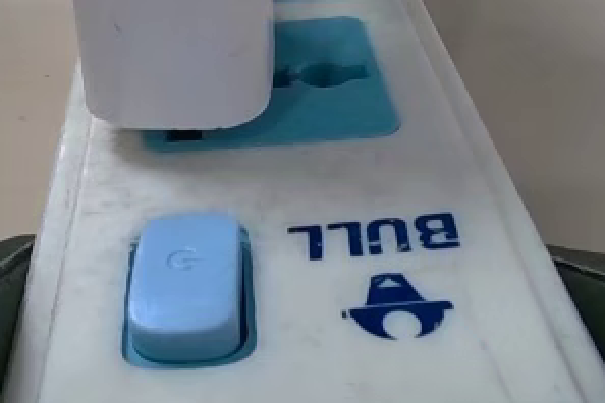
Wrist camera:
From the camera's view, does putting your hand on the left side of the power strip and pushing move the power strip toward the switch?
No
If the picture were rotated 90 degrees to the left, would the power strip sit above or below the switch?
Above
